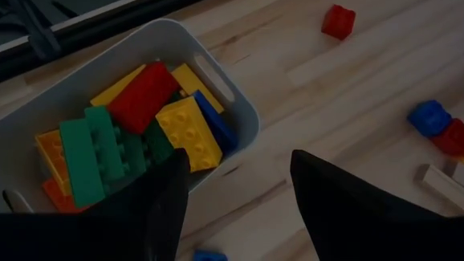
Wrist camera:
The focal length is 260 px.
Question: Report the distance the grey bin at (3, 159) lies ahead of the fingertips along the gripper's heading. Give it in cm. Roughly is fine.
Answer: It's 9 cm.

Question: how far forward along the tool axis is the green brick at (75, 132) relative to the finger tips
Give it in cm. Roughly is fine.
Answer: Roughly 8 cm.

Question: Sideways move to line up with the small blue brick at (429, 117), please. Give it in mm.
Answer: That's 242 mm to the right.

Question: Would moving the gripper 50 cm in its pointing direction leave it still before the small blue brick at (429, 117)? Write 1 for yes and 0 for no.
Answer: 0

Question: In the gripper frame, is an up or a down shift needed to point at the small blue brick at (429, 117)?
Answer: Shift down.

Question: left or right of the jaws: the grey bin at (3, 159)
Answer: Left, that's it.

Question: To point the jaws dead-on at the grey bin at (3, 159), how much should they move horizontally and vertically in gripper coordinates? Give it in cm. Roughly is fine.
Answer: The sideways and vertical offset from the gripper's axis to the grey bin at (3, 159) is 19 cm to the left and 5 cm down.

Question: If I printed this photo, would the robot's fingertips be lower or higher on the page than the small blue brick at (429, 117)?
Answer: The robot's fingertips are lower in the photo.

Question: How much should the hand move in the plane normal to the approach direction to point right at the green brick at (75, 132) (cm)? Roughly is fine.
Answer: You'd move 12 cm to the left and 2 cm down.

